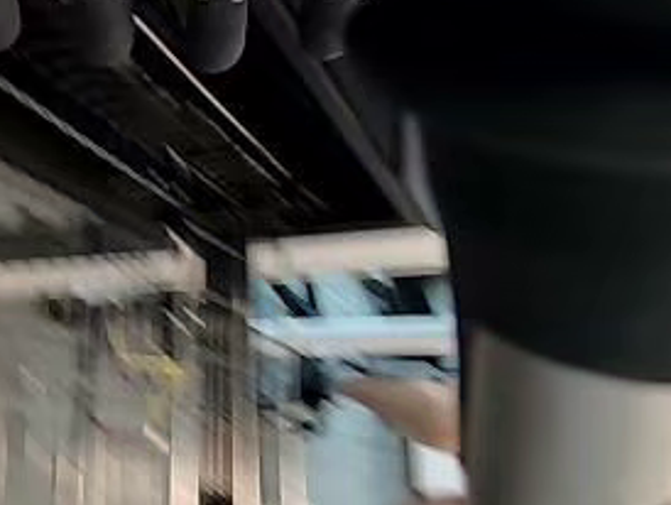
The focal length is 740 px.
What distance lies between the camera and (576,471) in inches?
6.26

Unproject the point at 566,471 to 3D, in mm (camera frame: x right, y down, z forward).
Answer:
(43, 41, 160)

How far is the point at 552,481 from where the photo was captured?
0.536 feet

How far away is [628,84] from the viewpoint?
0.276 feet

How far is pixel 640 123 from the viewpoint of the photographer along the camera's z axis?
0.088 metres

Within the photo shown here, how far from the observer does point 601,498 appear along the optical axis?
0.161m

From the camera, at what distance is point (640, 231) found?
11.4cm

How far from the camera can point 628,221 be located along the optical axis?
0.367 ft

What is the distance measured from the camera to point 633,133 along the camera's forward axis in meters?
0.090

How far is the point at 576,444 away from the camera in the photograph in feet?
0.506

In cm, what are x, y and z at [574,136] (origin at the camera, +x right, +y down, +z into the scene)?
(2.8, -1.4, 9.4)
